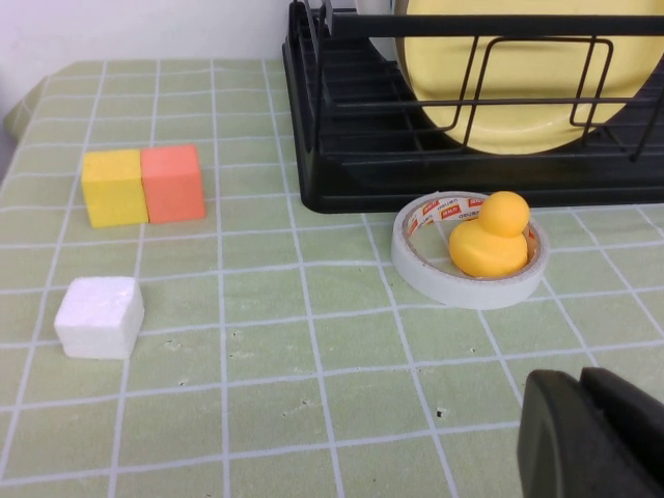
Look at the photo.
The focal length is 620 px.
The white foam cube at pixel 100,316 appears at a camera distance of 32 centimeters.
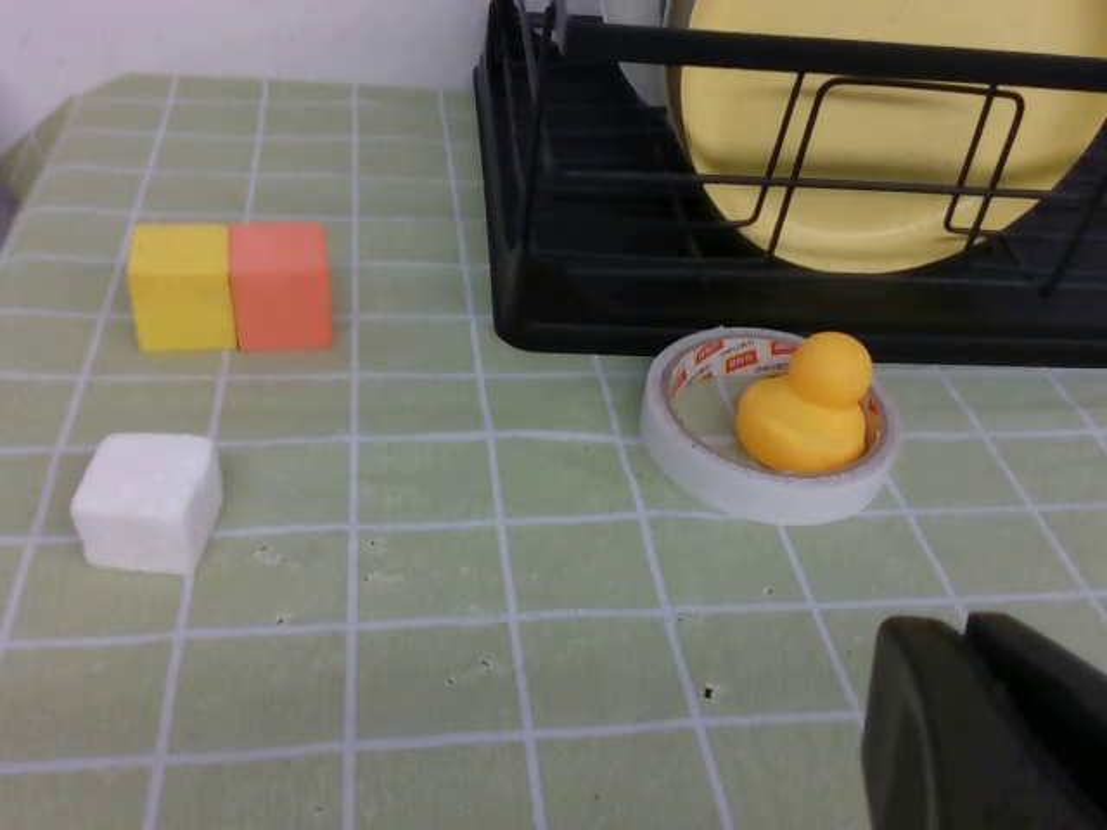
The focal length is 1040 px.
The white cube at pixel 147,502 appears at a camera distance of 32 centimeters.
